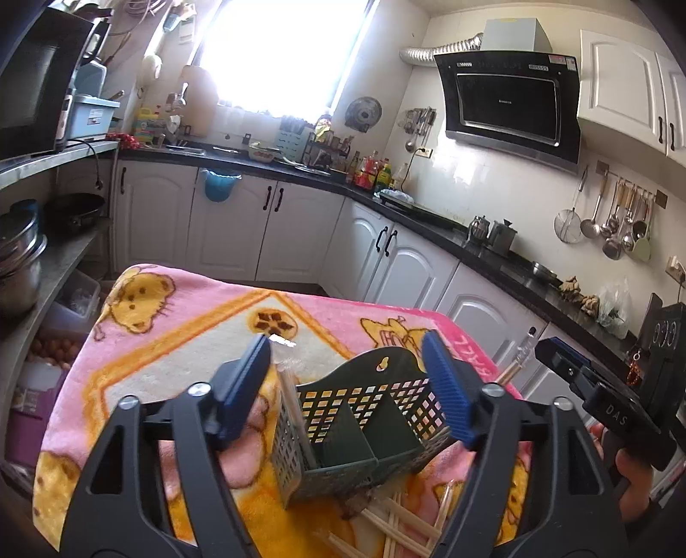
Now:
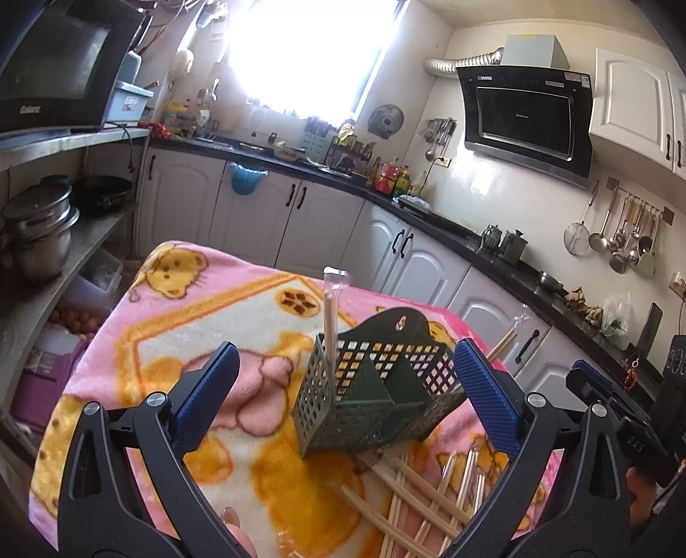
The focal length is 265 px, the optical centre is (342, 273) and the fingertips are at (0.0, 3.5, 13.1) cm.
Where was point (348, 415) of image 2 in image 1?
[327, 475]
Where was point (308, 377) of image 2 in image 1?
[282, 424]
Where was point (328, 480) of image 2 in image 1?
[315, 530]
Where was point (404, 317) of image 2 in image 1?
[386, 358]
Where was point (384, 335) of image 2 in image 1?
[364, 378]
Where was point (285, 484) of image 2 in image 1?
[269, 537]
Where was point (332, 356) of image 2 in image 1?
[298, 420]
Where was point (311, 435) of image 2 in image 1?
[291, 489]
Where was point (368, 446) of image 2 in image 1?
[356, 490]
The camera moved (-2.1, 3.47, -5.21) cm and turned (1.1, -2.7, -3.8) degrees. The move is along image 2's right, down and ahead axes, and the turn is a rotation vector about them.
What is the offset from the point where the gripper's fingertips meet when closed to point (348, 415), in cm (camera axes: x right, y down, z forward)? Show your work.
Same point in image 1: (327, 475)
Lens distortion: too large to triangulate
Depth: about 21.0 cm
Right of the camera: about 0.5 cm
Down from the camera: about 12.5 cm
From the fingertips = (right, down, depth) - fingertips = (0.5, 12.5, 21.0) - (0.0, 3.5, 13.1) = (0.5, 9.0, 7.9) cm
Between the fingers? no
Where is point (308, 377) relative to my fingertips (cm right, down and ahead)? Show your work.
Same point in image 1: (282, 424)
Lens distortion: too large to triangulate
Depth: about 24.9 cm
Right of the camera: about -3.3 cm
Down from the camera: about 10.3 cm
From the fingertips = (right, down, depth) - fingertips = (-3.3, 10.3, 24.9) - (0.0, 3.5, 13.1) = (-3.3, 6.8, 11.8) cm
Between the fingers? no
